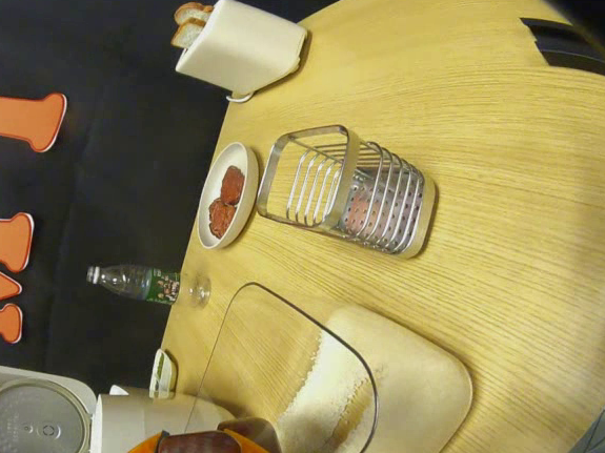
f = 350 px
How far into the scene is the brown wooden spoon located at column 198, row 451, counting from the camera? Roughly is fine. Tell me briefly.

I'd say 84mm.

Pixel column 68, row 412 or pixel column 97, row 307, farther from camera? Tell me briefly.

I'd go with pixel column 97, row 307.

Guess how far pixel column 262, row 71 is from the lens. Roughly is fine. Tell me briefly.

About 496mm from the camera.

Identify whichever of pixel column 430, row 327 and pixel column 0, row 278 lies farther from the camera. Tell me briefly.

Probably pixel column 0, row 278.

